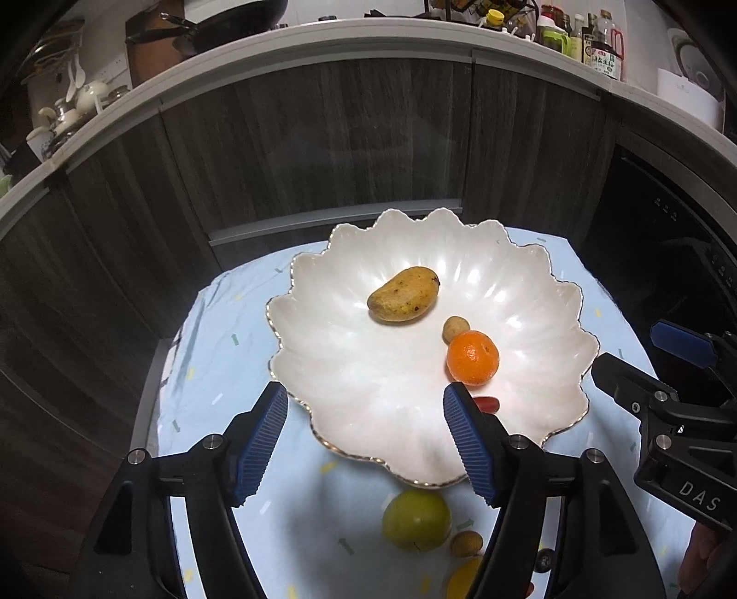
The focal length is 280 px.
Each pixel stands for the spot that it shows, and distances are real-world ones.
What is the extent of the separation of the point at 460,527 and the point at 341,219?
54.9cm

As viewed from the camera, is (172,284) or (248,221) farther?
(172,284)

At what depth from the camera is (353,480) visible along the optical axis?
19.0 cm

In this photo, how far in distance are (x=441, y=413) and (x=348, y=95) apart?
1.627 feet

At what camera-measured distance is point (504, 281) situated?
284 millimetres

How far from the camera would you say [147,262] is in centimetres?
56.9

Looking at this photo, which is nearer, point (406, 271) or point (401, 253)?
point (406, 271)

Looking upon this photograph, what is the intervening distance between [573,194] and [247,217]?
0.797 meters

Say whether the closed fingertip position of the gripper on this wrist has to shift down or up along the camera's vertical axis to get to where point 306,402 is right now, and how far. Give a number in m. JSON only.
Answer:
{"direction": "down", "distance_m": 0.025}

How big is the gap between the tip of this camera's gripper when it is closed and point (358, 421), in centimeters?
9.0

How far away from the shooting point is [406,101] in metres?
0.396

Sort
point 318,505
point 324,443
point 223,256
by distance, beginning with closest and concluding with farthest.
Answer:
point 324,443, point 318,505, point 223,256

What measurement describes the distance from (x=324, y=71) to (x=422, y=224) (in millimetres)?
333

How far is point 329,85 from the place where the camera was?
0.363 meters

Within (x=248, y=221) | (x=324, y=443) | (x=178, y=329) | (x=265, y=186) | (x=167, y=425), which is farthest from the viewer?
(x=178, y=329)

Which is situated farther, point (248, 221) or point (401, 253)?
point (248, 221)

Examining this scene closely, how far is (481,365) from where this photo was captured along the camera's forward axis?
0.209 metres

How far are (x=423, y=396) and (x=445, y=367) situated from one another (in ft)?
0.117

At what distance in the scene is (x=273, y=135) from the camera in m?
0.420

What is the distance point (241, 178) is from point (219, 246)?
7.05 inches

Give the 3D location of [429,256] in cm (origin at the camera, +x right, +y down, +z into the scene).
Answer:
(7.3, -6.5, 31.3)

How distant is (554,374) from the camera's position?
8.01 inches

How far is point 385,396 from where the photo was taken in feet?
0.766

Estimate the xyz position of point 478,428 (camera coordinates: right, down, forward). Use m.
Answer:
(0.037, 0.037, 0.081)

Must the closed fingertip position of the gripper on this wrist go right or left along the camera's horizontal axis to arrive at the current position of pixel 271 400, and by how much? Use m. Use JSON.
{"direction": "left", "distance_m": 0.034}

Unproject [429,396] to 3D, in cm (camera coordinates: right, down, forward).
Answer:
(5.5, 7.0, 23.0)

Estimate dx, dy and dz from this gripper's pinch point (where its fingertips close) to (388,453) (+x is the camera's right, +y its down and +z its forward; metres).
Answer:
(0.016, 0.059, 0.043)
